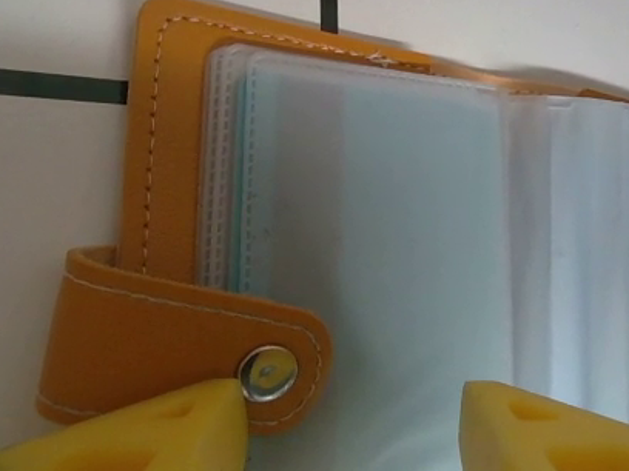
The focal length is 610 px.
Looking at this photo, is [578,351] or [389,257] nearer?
[389,257]

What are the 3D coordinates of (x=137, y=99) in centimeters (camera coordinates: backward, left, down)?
(-9.7, 2.8, -2.2)

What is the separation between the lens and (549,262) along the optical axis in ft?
0.410

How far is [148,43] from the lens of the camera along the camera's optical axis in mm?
98

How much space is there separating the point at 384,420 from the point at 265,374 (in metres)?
0.026

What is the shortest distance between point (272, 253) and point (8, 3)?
56mm

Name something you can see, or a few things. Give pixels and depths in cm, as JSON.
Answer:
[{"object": "orange-brown cover", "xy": [168, 214], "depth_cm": 9.8}]

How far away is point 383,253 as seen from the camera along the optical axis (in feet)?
0.352

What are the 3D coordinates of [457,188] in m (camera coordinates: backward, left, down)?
(-0.115, -0.027, -0.009)

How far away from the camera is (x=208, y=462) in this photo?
0.079m

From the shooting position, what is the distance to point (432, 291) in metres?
0.112

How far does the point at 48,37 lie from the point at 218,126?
29 millimetres

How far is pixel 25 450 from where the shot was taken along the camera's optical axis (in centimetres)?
7.4

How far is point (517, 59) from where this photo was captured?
0.457 feet

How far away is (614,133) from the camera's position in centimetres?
13.2

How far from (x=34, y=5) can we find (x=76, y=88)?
1.4cm

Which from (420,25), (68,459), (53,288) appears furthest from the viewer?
(420,25)

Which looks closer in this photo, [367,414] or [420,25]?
[367,414]
